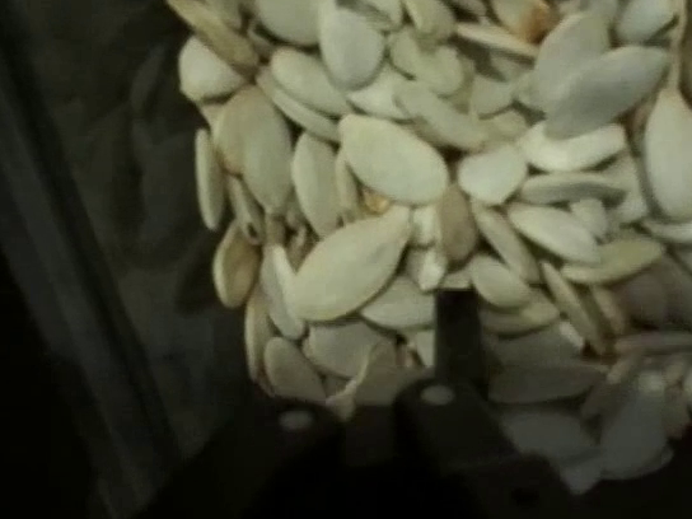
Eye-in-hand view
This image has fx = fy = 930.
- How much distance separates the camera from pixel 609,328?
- 17.4 cm.
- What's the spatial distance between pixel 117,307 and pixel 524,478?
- 7.4 cm.
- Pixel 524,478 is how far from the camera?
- 9.8 cm.
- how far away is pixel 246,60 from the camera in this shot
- 16.5 cm.
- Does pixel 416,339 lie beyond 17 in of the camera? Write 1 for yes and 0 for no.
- 0
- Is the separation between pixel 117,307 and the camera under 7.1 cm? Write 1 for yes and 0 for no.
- 0
